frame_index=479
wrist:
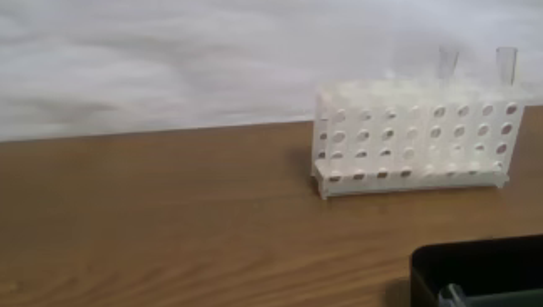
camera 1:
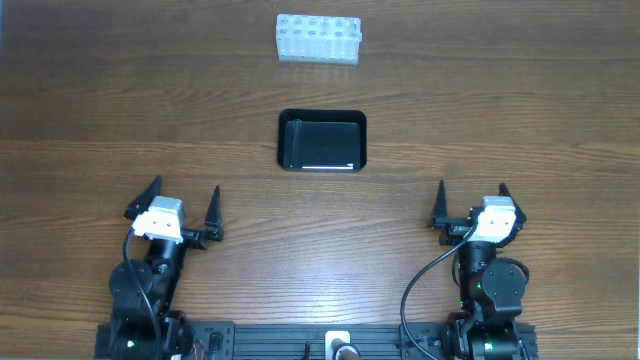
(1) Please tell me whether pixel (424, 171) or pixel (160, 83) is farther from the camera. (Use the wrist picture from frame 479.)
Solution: pixel (160, 83)
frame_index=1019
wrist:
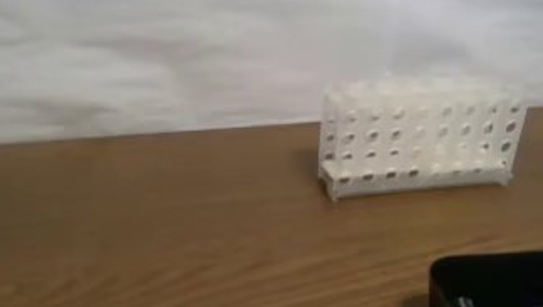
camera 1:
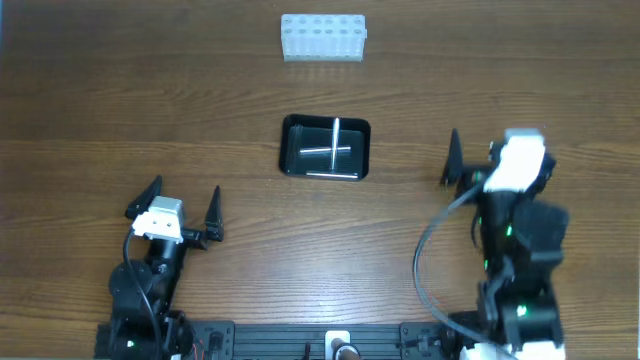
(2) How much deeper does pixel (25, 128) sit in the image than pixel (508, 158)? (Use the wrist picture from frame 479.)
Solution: around 3.1in
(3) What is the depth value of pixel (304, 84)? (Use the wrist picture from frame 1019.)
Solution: around 25.3in
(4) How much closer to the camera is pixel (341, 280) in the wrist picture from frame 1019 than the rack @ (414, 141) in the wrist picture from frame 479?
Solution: 3.9in
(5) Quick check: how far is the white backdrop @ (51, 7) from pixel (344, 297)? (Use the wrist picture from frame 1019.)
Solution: around 16.1in
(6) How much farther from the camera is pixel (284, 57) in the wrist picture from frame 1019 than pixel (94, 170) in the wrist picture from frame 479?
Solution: 3.4in
